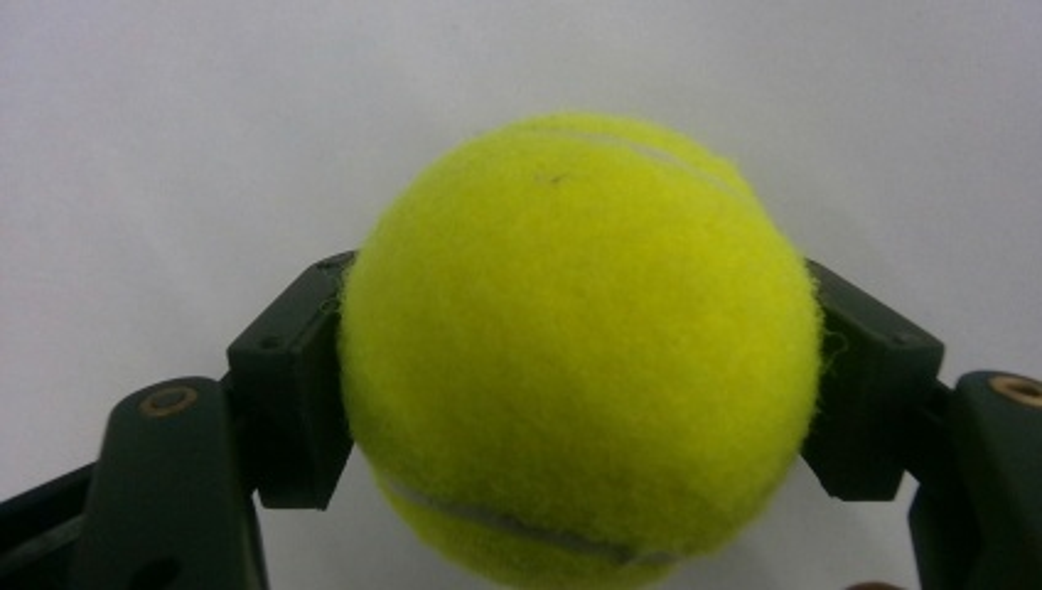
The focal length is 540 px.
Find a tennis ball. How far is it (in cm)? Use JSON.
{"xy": [581, 328], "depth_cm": 6.4}
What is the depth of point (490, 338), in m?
0.065
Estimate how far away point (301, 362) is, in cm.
7.2
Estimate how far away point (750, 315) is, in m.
0.067
